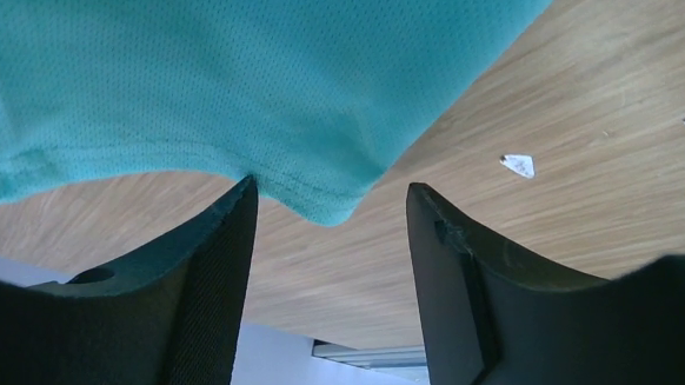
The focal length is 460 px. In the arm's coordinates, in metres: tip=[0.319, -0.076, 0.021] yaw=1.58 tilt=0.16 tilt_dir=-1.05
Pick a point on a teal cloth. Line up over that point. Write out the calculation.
Teal cloth: pixel (267, 12)
Spot straight below the gripper: (335, 186)
Gap right in the picture ≈ -0.015 m
Gap up in the picture ≈ 0.066 m
Picture right, in the arm's axes = (cos(yaw), sin(yaw)) = (cos(1.58), sin(1.58)) = (-0.009, 1.000)
Picture up, in the arm's axes = (-sin(yaw), cos(yaw)) = (-1.000, -0.009)
Move = gap right × picture right + gap up × picture up = -0.015 × (-0.009, 1.000) + 0.066 × (-1.000, -0.009) = (-0.066, -0.016) m
Goal = tip + move = (0.319, -0.076) + (-0.066, -0.016) = (0.253, -0.092) m
Length of the move = √((-0.066)² + (-0.016)²) = 0.068 m
Lined up already (within 0.02 m)? 0.068 ≥ 0.02, so no
